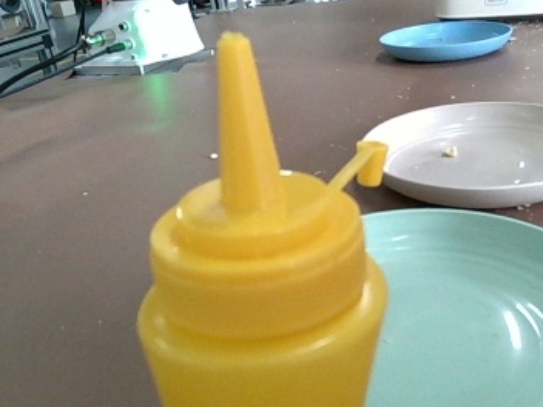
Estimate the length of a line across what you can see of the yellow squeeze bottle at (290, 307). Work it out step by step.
Physical size ≈ 3.7 cm
Edges: (153, 286), (381, 321)
Size in pixels = √((381 − 153)² + (321 − 286)²) = 231 px
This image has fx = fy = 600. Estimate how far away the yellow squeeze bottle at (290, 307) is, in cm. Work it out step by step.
Depth = focal length × physical size ÷ size in pixels = 600 × 3.7 ÷ 231 = 9.6 cm
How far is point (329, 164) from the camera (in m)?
0.539
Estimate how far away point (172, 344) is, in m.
0.092
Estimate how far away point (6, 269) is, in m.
0.420
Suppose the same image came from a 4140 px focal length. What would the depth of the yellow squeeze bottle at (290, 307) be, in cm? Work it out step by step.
Depth = focal length × physical size ÷ size in pixels = 4140 × 3.7 ÷ 231 = 66.3 cm
